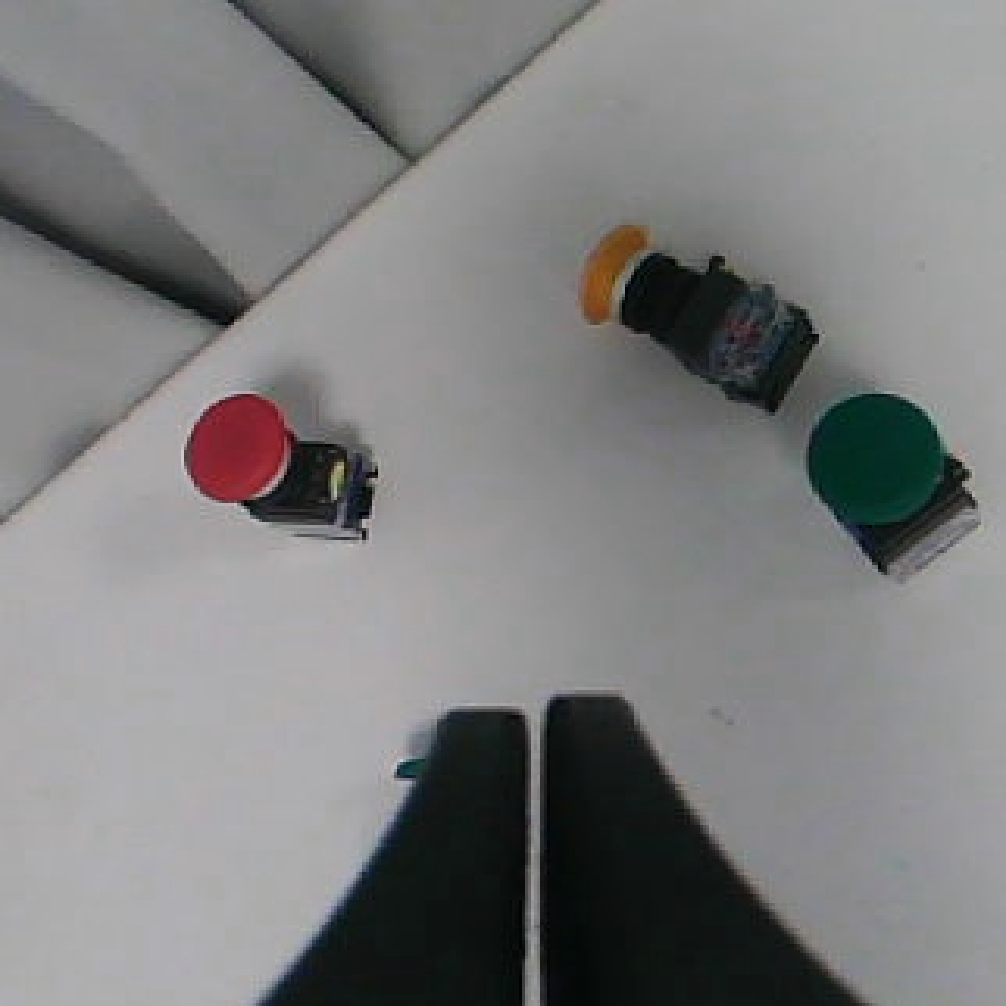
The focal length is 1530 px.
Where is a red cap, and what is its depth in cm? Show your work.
Pixel: (239, 445)
Edges: (237, 395), (237, 501)
Size in pixels = 501 - 395 = 106 px
Physical size ≈ 3.7 cm
Distance = focal length · physical size / size in pixels = 1530 · 3.7 / 106 = 53.4 cm
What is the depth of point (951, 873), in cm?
46.9
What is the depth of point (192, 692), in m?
0.591
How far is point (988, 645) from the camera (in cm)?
48.6
